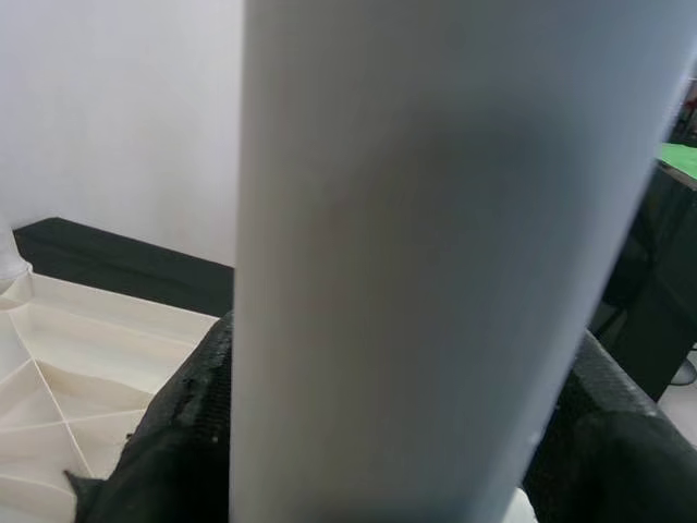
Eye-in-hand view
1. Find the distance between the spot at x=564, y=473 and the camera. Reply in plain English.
In this image, the depth of the spot at x=564, y=473 is roughly 64 millimetres.
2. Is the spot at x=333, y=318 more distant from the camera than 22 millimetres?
yes
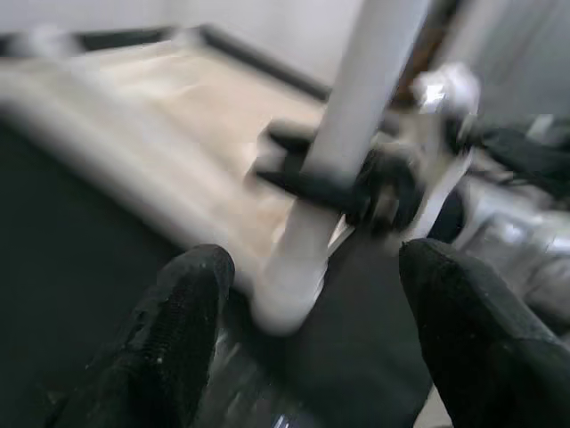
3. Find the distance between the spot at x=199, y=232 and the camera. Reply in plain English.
In this image, the depth of the spot at x=199, y=232 is roughly 399 millimetres.
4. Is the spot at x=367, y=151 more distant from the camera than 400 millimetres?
no
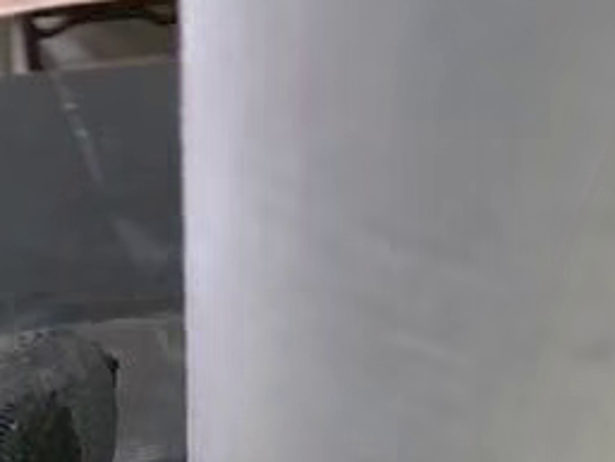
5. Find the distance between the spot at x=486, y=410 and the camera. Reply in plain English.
In this image, the depth of the spot at x=486, y=410 is roughly 48 millimetres.
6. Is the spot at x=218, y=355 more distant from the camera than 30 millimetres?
yes
